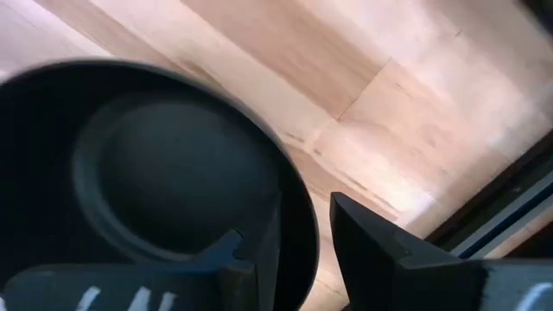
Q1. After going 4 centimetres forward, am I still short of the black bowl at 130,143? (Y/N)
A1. Y

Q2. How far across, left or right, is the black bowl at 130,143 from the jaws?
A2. From here, 10.0 centimetres to the left.

